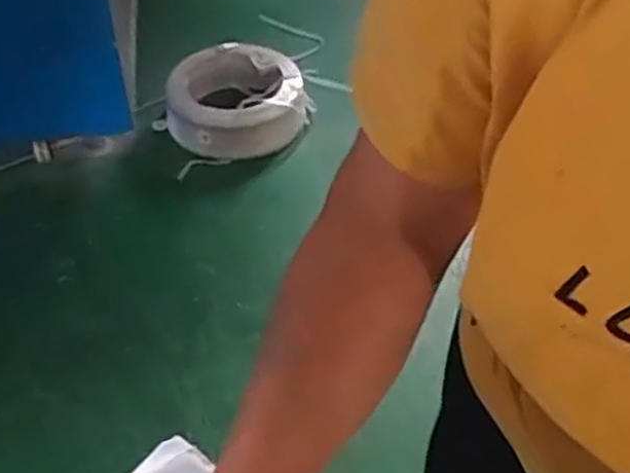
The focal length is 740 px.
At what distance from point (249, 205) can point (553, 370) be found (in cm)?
153.2

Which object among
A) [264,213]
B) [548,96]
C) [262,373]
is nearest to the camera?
[548,96]

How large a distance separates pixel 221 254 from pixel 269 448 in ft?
4.678

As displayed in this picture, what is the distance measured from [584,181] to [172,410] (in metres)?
1.226

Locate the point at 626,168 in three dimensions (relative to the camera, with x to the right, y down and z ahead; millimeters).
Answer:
(98, -21, 244)

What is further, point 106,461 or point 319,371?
point 106,461

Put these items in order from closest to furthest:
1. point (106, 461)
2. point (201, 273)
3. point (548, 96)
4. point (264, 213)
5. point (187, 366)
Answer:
point (548, 96)
point (106, 461)
point (187, 366)
point (201, 273)
point (264, 213)

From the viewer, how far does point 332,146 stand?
6.209 ft

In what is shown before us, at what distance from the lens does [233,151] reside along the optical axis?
1.796 meters

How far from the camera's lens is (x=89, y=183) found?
5.930 feet

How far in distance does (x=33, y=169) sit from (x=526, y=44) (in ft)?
5.618

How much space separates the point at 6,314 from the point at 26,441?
13.74 inches

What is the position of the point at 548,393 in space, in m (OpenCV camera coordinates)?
(0.095, 0.064, 0.308)

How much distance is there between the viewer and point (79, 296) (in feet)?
5.258

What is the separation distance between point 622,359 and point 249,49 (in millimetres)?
1817

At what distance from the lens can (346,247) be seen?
388 mm

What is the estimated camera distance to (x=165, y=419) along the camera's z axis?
1.366 metres

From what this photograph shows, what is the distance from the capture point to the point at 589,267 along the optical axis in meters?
0.268

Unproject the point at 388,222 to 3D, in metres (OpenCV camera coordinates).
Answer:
(0.037, -0.007, 0.386)

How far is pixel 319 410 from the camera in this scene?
37.0 centimetres

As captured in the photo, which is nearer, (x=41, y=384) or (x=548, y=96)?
(x=548, y=96)

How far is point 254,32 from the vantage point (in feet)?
7.488

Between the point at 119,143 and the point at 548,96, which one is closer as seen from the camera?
the point at 548,96
